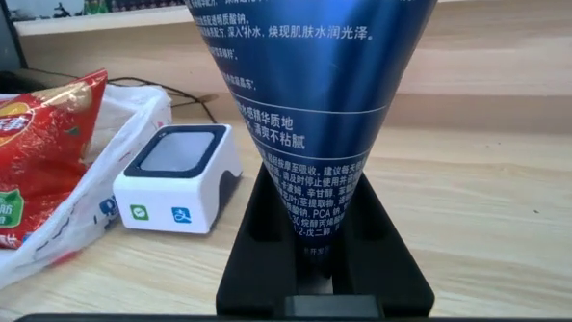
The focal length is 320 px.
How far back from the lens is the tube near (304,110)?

About 0.060 m

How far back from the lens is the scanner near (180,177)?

About 0.294 m

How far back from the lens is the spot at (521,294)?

About 0.228 m

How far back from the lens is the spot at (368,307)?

About 0.061 m

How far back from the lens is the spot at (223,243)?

About 0.298 m

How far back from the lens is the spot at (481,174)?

About 0.339 m

